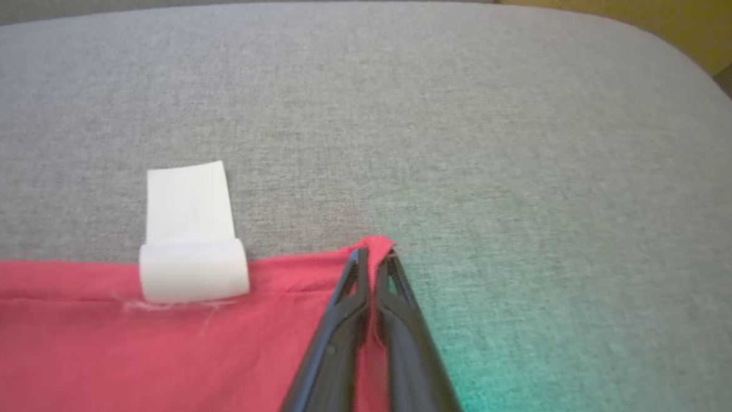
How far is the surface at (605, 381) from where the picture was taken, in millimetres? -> Approximately 94 mm.
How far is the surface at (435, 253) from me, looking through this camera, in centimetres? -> 10.8 cm.
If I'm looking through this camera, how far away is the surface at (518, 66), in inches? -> Somewhere near 6.5 in.
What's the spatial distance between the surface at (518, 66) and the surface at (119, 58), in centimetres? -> It comes to 19.8 cm.
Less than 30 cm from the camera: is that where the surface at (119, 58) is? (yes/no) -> yes
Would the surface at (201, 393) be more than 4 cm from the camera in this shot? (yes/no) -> yes
